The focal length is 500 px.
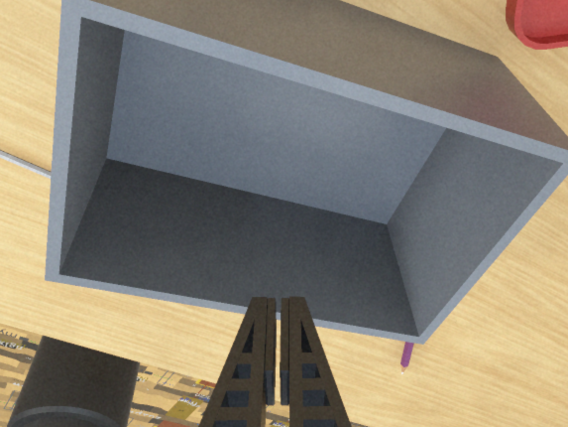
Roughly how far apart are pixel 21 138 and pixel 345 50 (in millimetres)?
174

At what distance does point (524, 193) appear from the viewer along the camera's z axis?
187 millimetres

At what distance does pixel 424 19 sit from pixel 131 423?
75.76 inches

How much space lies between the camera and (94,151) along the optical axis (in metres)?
0.21

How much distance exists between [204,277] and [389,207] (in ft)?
0.39

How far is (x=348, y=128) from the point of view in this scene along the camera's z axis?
0.25 m

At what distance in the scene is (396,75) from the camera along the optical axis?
165 mm

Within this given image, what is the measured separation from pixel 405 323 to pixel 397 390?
0.22m

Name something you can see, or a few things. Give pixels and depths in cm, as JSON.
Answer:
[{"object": "bin", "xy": [280, 154], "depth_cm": 25.9}]

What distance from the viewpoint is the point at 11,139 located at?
0.824ft

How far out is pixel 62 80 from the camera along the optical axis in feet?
0.47

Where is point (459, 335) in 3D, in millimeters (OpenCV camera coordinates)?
(134, 92, 378)

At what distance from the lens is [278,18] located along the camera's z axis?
0.17 m

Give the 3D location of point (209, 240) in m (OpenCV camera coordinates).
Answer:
(-0.035, 0.013, 0.237)

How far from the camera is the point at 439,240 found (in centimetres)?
23.6
